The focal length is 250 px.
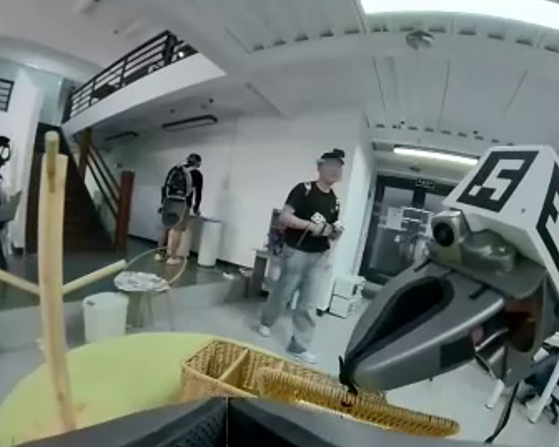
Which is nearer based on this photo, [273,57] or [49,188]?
[49,188]

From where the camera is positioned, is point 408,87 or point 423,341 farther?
point 408,87

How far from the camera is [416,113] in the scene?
3272mm

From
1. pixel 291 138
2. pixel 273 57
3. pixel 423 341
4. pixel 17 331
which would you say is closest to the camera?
pixel 423 341

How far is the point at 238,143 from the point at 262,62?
5.397 feet

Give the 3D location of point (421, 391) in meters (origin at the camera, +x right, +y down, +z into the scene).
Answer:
(1.300, 1.357, 1.789)

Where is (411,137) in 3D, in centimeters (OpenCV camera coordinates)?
(201.8, -134.1, 376.1)

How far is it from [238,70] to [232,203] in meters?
1.993

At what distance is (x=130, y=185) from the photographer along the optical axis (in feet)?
11.193

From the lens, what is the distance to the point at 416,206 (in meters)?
5.226

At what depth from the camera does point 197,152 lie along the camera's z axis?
438.0 centimetres

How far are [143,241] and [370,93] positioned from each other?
4.532 meters

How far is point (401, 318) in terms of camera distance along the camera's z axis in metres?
0.180

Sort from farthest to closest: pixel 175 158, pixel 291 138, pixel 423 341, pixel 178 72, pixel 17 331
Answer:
1. pixel 175 158
2. pixel 291 138
3. pixel 178 72
4. pixel 17 331
5. pixel 423 341

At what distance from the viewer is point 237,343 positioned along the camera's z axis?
0.406 meters

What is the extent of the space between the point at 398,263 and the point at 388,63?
399.4 cm

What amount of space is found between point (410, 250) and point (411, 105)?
3.106m

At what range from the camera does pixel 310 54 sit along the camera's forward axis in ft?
7.565

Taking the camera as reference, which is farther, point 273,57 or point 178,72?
point 178,72

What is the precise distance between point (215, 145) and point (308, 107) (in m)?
1.652

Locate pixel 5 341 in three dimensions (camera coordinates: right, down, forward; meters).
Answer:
(-1.703, 0.681, 0.874)

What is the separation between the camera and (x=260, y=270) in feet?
11.888

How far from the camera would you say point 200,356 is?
1.177 feet
